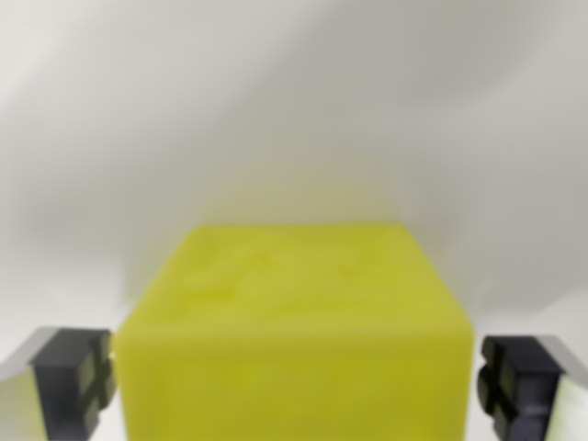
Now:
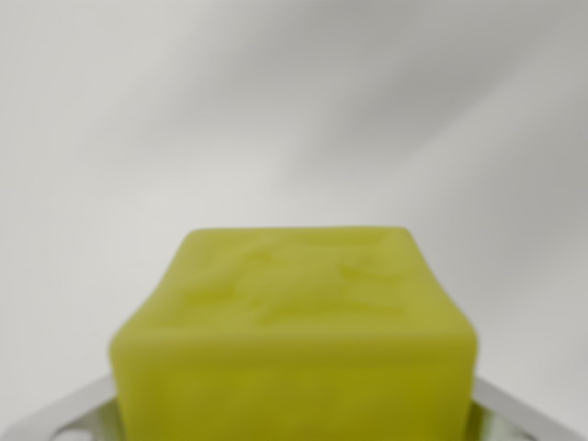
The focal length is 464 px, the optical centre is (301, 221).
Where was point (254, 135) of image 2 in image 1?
[180, 218]
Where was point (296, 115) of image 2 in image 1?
[278, 173]
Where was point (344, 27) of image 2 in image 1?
out of view
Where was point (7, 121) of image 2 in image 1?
out of view
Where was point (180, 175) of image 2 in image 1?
[18, 303]
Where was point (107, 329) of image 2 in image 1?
out of view
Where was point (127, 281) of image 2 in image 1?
out of view
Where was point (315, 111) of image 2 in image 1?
[324, 165]
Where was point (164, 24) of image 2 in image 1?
out of view
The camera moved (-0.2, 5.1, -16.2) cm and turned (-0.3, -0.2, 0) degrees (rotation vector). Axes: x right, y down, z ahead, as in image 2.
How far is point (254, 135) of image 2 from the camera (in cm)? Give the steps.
Same point in image 1: (180, 218)
Lens distortion: small
With the camera's turn undone = (180, 218) rotated by (0.3, 0.2, 0) degrees = (182, 216)
Shift in y = 216 - 135 = 81 px
Pixels from centre = 216 - 221 = -5 px
Depth = (focal length × move down - pixels from centre × move ahead) / shift = (464 × 5.1 - (-5) × (-16.2)) / 81 = (2366.4 - 81) / 81 = 2285.4 / 81 = 28.2 cm
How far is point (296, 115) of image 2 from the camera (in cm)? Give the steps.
Same point in image 1: (278, 173)
Lens distortion: small
With the camera's turn undone = (278, 173) rotated by (0.3, 0.2, 0) degrees = (280, 171)
Shift in y = 171 - 115 = 56 px
Pixels from centre = 171 - 221 = -50 px
Depth = (focal length × move down - pixels from centre × move ahead) / shift = (464 × 5.1 - (-50) × (-16.2)) / 56 = (2366.4 - 810) / 56 = 1556.4 / 56 = 27.8 cm
